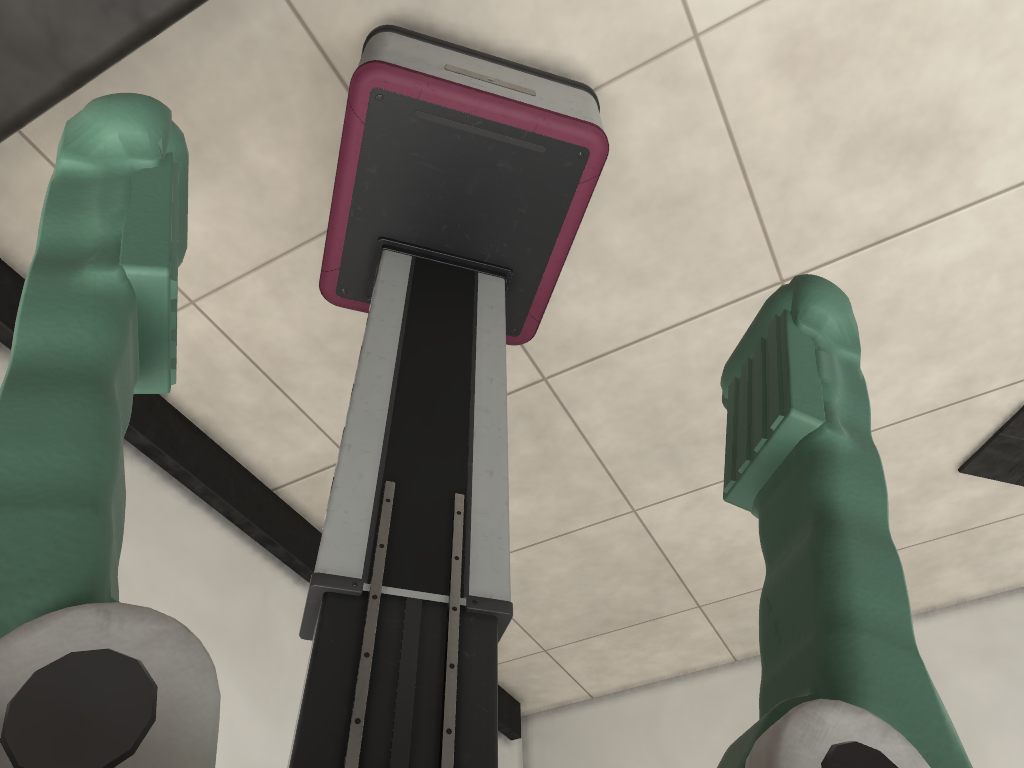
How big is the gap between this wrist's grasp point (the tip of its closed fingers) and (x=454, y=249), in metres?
1.09

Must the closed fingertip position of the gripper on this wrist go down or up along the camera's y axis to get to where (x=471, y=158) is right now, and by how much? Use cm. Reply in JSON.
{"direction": "up", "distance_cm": 31.1}

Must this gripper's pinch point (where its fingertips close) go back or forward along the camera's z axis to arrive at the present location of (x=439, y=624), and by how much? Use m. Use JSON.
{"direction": "forward", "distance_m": 0.596}

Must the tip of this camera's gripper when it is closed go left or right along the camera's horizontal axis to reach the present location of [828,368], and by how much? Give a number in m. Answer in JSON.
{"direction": "right", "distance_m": 0.055}

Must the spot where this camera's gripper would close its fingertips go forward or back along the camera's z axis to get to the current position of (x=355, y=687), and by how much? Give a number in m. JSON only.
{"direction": "forward", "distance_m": 0.522}

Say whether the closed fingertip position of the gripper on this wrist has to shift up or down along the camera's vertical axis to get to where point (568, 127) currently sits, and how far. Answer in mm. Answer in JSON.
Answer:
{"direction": "up", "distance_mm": 349}

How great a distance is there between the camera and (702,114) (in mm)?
1305

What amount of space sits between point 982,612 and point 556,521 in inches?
55.78

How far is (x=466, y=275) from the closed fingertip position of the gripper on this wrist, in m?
1.07

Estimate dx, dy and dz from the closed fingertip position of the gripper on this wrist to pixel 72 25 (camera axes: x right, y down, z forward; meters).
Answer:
(-0.283, -0.212, 0.352)

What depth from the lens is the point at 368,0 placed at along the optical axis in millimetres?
1174

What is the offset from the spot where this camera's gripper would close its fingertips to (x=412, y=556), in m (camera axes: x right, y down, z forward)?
(-0.099, 0.202, 0.638)

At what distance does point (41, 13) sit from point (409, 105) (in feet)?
1.98

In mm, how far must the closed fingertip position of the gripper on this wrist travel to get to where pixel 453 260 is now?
1089

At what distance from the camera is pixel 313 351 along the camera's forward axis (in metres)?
1.64

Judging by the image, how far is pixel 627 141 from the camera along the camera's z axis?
1.33m

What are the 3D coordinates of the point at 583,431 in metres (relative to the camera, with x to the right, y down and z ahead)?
(0.176, 0.117, 1.825)

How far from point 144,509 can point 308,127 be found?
90.5cm

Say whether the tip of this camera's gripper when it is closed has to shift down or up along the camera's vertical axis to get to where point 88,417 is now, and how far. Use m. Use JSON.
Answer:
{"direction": "down", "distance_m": 0.026}

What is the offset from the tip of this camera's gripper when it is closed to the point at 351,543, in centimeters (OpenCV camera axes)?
(-16.1, 18.6, 62.9)
